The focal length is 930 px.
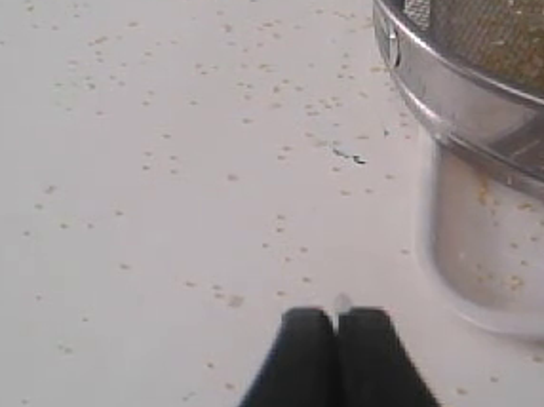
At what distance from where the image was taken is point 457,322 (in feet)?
0.900

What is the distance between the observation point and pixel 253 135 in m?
0.342

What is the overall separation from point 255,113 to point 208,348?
102mm

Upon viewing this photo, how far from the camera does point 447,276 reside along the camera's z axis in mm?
279

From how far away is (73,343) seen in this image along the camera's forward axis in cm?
29.6

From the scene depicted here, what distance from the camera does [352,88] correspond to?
0.349 metres

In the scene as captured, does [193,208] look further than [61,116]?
No

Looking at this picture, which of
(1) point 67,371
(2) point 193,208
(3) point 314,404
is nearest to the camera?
(3) point 314,404

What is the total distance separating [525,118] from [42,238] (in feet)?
0.555

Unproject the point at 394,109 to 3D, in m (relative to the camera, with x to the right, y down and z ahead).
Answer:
(0.045, -0.034, 0.338)

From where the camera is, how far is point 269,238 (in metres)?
0.309

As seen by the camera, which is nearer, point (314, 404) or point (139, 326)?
point (314, 404)

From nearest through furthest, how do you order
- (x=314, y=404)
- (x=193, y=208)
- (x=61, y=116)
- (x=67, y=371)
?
1. (x=314, y=404)
2. (x=67, y=371)
3. (x=193, y=208)
4. (x=61, y=116)

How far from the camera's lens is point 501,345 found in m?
0.267

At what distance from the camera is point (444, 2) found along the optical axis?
0.345 meters

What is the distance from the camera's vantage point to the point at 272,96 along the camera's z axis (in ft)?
1.166

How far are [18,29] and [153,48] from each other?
0.230 feet

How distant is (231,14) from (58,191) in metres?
0.110

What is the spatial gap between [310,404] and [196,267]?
21.6 centimetres

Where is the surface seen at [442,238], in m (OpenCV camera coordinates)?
(0.053, 0.011, 0.290)

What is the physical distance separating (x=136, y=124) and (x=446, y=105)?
0.131 meters

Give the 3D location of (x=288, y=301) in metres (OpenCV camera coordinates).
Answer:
(0.005, 0.030, 0.291)

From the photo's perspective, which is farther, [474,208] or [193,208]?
[193,208]
